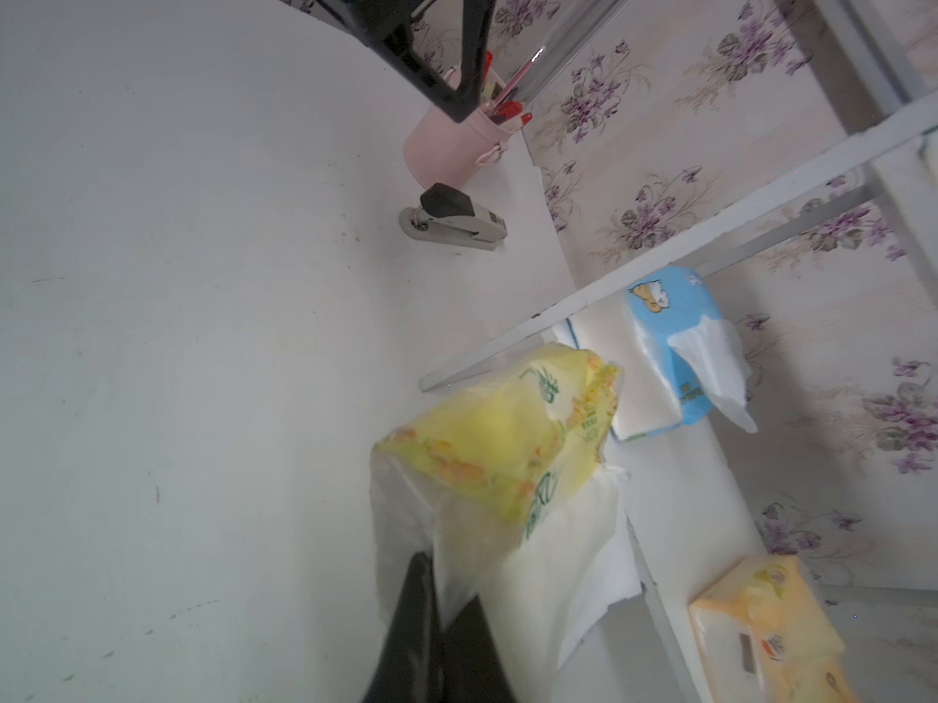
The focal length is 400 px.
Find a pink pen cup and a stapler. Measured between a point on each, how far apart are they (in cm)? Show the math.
Pink pen cup: pixel (447, 150), depth ≈ 46.5 cm
Stapler: pixel (451, 221), depth ≈ 46.1 cm
Offset in the image plane ≈ 7.9 cm
Depth offset = 46.5 − 46.1 = 0.4 cm
Total distance = √(offset in the image plane² + depth offset²) = √(7.9² + 0.4²) = 7.9 cm
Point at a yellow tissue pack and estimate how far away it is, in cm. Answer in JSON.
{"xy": [768, 640], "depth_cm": 24.7}
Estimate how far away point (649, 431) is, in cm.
25.8
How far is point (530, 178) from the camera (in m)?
0.688
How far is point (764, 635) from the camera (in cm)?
24.8
